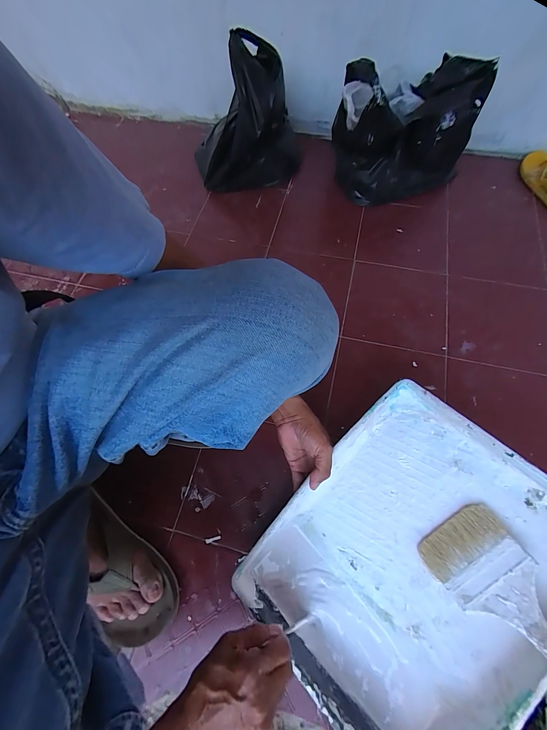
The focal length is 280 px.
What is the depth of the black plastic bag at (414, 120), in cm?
60.2
